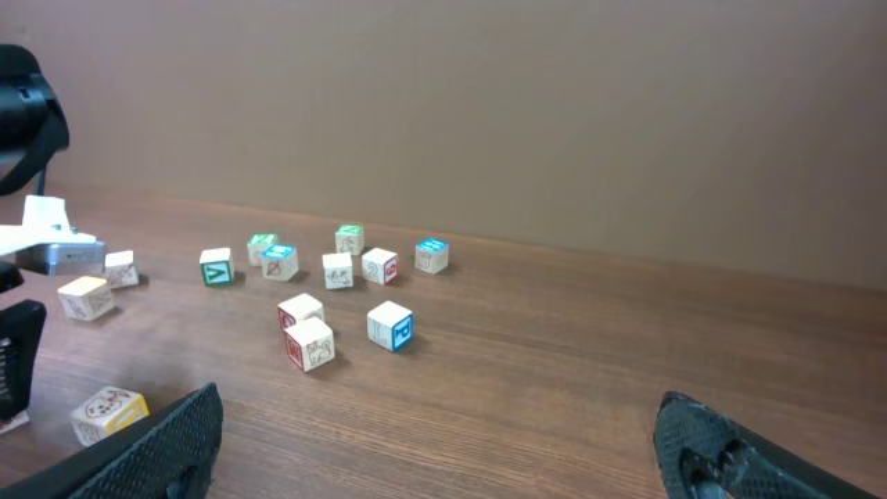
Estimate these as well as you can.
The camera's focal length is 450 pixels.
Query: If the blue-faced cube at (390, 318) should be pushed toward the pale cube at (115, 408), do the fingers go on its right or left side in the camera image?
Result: right
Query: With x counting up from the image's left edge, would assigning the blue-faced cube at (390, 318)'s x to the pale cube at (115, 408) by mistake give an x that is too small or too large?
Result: too large
